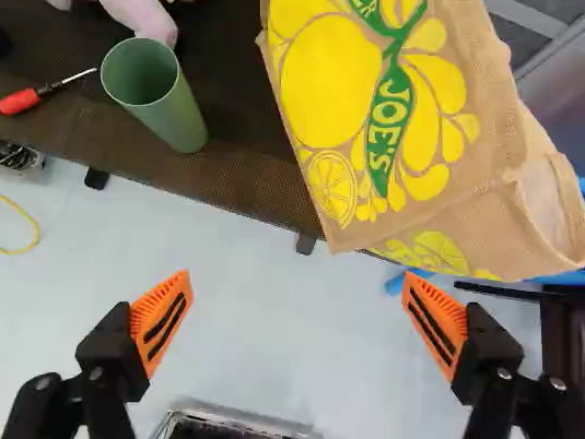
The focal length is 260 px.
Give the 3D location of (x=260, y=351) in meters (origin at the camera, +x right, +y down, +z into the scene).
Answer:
(-0.123, 0.511, 1.000)

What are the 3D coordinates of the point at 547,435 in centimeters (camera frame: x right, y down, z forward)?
(9.6, 8.1, 9.0)

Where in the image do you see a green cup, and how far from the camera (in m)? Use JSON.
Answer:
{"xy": [163, 105], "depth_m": 0.307}

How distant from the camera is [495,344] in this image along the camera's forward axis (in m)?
0.112

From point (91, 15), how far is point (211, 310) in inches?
35.68

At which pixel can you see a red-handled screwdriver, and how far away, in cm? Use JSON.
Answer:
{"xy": [25, 98], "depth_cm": 43.3}

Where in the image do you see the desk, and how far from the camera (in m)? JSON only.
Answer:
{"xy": [234, 169], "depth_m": 0.460}

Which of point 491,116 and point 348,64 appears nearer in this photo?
point 491,116

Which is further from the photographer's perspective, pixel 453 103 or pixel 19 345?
pixel 19 345

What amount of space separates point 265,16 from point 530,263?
0.479 meters

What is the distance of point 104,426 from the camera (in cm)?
8.6

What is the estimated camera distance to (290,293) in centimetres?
103.7

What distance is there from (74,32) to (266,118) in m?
0.391

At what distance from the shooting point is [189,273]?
3.359 ft

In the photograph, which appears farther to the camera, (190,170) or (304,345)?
(304,345)

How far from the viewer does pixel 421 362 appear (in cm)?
104.3

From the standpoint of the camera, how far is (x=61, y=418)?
0.101 meters

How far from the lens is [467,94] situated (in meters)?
0.220

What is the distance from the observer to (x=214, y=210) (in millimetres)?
1064

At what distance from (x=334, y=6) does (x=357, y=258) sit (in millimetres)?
902
